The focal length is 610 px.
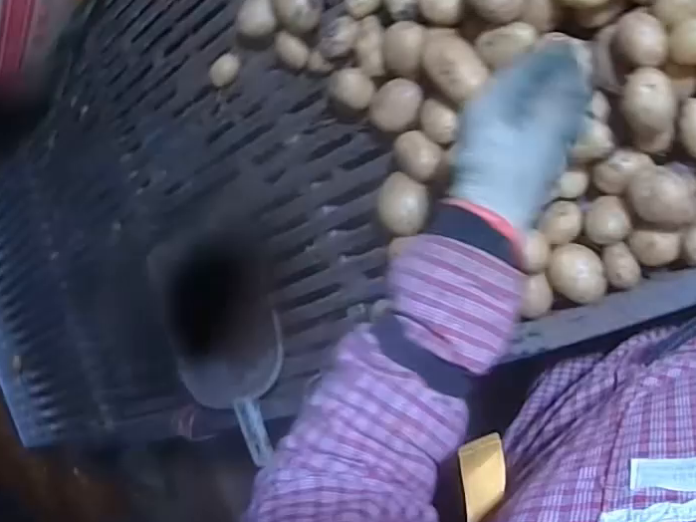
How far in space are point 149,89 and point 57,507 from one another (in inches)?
73.65

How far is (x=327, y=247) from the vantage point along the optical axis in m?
0.72

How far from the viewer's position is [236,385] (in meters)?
0.76

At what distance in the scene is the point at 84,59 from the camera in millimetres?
909

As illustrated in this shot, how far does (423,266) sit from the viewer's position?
15.35 inches

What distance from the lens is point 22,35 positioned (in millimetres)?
721

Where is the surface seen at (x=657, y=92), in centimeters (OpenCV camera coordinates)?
(23.8, -12.8, 41.6)

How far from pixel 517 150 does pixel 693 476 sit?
233 millimetres

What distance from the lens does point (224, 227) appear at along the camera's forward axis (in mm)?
804

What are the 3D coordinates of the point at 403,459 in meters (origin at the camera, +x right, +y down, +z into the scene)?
(0.034, 0.125, 0.370)

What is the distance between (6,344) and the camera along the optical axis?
122.4 centimetres

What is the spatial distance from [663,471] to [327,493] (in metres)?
0.18

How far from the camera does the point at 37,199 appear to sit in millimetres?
1063

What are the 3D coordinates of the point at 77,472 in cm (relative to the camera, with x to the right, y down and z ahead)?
(-96.3, 76.0, 193.7)

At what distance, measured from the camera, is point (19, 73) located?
77.7cm
